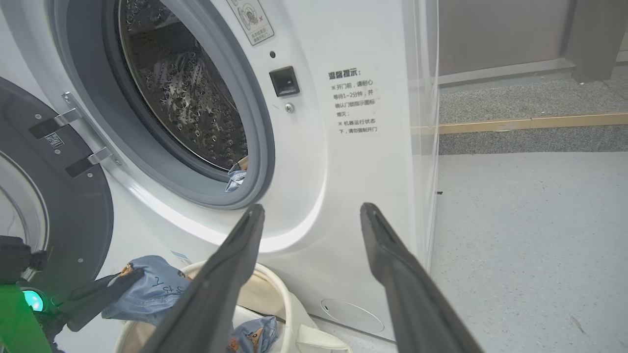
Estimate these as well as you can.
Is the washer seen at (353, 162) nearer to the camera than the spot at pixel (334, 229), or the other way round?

the washer seen at (353, 162)

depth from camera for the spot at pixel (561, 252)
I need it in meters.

0.474 meters

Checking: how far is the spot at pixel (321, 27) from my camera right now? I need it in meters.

0.149 meters

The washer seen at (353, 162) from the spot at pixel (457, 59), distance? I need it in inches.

39.1 inches

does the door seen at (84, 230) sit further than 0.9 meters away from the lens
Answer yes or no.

no

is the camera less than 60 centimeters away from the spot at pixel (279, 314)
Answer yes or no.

yes

